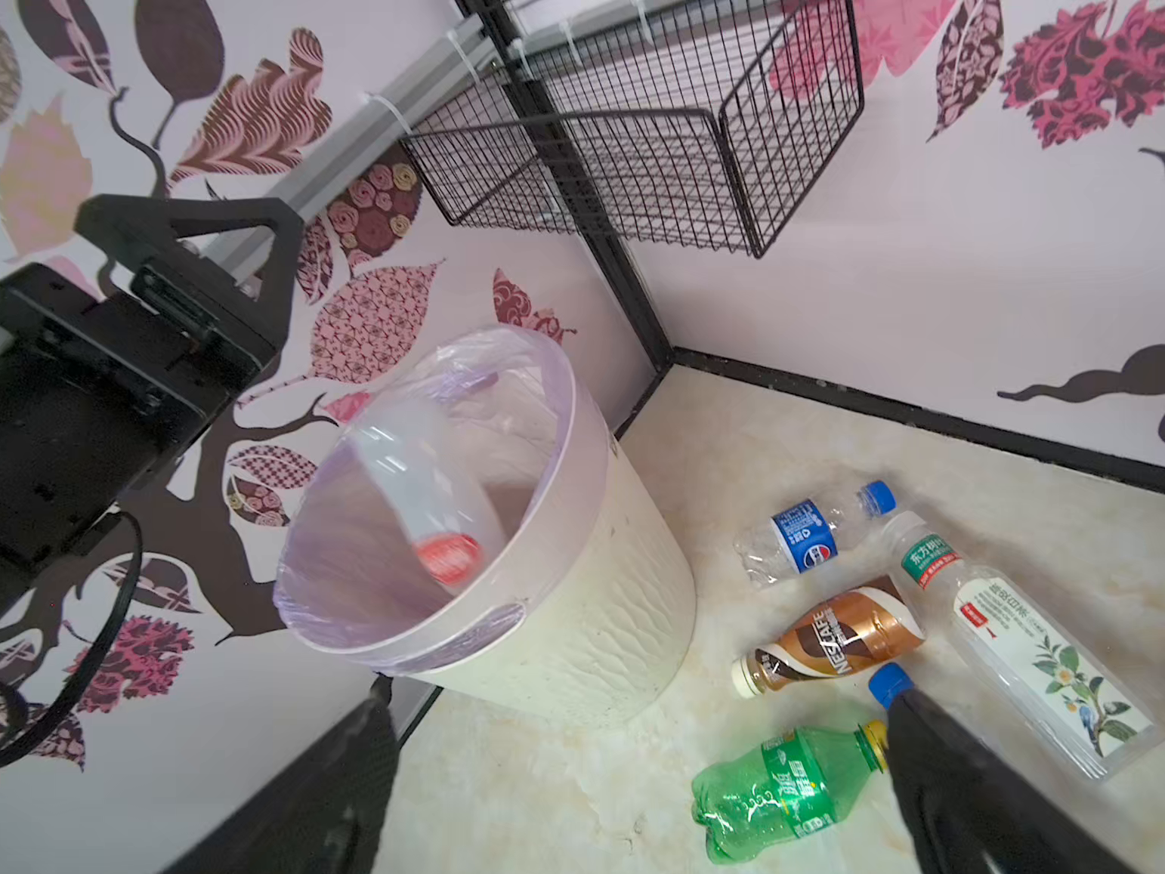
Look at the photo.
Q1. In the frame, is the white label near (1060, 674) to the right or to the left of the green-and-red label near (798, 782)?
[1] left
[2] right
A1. [2]

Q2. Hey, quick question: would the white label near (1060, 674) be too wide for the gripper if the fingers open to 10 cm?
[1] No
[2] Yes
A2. [1]

